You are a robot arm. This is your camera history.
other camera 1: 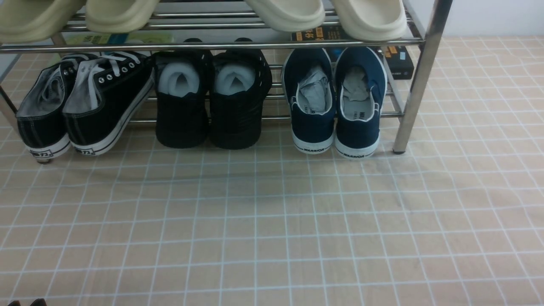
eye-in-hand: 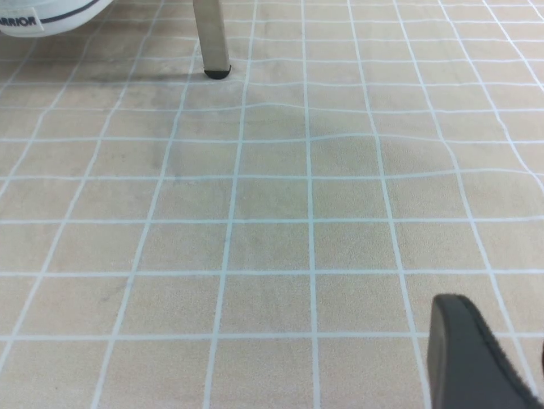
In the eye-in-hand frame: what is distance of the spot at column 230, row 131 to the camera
~39.5 cm.

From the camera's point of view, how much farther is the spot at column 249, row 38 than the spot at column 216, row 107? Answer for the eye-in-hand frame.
~8.7 cm.

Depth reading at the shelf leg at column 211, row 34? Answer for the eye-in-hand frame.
~42.1 cm.

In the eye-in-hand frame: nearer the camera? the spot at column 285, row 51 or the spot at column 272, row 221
The spot at column 272, row 221.

